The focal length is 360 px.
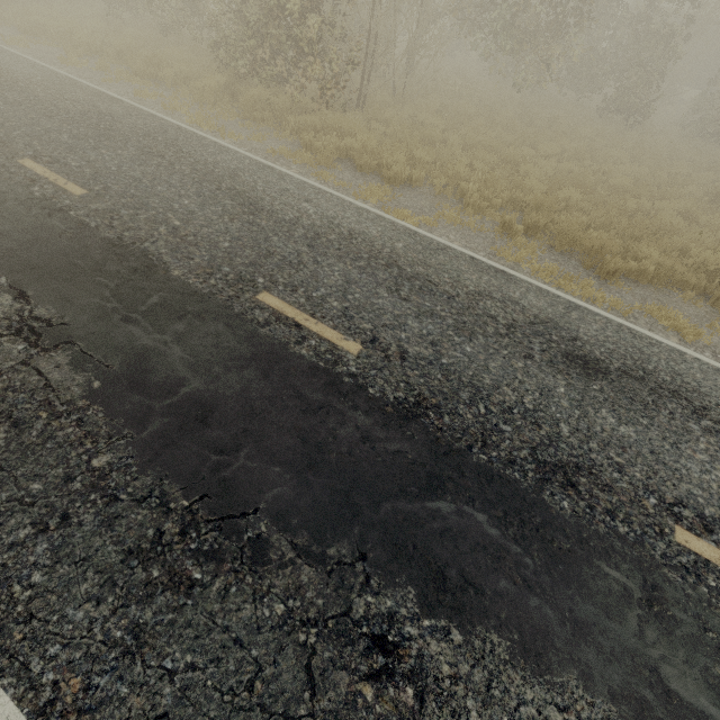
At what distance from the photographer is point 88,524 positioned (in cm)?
263

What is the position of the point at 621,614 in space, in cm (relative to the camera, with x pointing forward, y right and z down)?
(278, 202, 196)

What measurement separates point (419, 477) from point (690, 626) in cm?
232

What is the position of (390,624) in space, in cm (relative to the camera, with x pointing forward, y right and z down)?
(251, 22, 185)

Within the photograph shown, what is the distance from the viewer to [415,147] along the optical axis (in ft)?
31.0

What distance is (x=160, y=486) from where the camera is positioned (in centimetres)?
287

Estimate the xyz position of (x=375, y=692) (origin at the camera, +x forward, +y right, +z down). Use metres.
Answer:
(2.27, 0.10, 2.09)

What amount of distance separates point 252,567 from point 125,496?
3.75 feet

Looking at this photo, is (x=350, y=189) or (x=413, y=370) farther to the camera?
(x=350, y=189)

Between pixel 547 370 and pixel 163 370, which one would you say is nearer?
pixel 163 370

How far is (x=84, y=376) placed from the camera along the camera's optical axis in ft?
11.2

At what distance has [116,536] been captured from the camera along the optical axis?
8.55ft

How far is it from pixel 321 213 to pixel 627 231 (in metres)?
6.89

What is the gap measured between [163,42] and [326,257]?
15644 millimetres

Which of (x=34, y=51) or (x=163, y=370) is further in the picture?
(x=34, y=51)

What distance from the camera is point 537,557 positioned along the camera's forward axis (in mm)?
2959

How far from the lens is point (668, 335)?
6.08 m

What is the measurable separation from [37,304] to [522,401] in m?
5.45

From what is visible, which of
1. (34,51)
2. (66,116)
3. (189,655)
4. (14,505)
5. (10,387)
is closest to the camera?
(189,655)

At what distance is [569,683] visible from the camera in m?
2.44

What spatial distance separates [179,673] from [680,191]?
15.9 meters

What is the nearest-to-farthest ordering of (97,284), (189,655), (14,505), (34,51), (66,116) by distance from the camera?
(189,655) < (14,505) < (97,284) < (66,116) < (34,51)

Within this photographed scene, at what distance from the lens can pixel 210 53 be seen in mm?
12906
